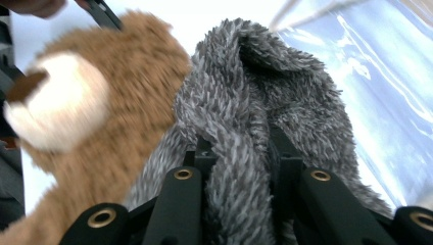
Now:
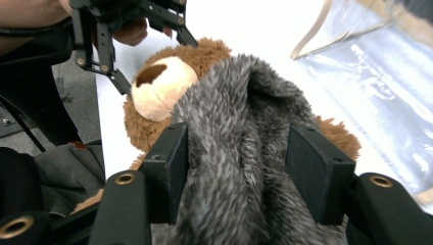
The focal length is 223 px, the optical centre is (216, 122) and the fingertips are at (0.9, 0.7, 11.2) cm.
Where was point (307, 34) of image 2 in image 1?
[286, 3]
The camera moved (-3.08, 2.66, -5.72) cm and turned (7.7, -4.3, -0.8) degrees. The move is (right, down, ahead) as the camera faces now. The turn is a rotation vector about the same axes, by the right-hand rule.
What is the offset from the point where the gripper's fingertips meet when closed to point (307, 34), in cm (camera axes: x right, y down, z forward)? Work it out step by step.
Same point in image 1: (286, 3)
Lens distortion: small
With the camera's turn undone = (286, 3) rotated by (-7.7, 4.3, 0.8) degrees = (301, 38)
Shift in x = 301 - 307 = -6 px, too small to triangulate
Depth by eye ≈ 30.0 cm
Right of the camera ≈ 12.5 cm
Down from the camera ≈ -12.0 cm
Offset = (right, down, depth) - fingertips = (12.5, -12.0, 30.0) - (0.9, 0.7, 11.2) = (11.6, -12.7, 18.8) cm
Between the fingers? no
